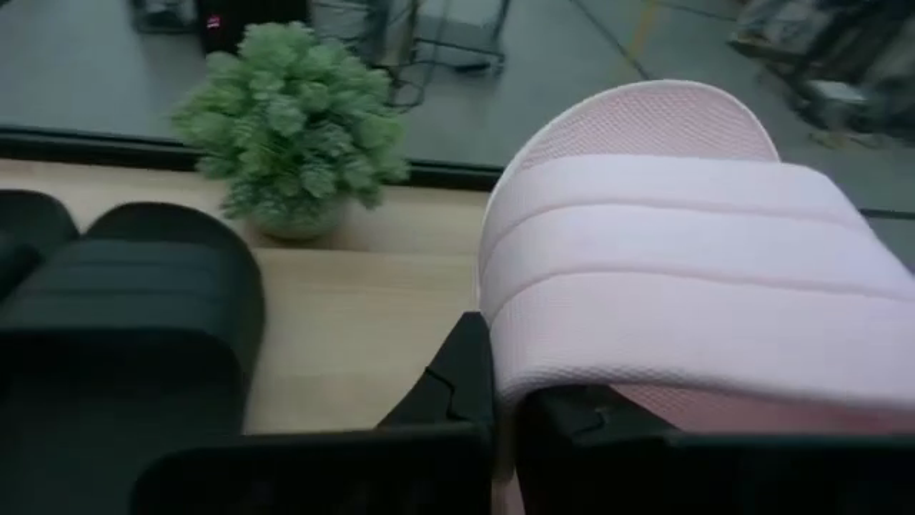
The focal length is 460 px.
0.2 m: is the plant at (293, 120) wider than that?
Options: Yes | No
No
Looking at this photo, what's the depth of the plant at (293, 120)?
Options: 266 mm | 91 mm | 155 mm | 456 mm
266 mm
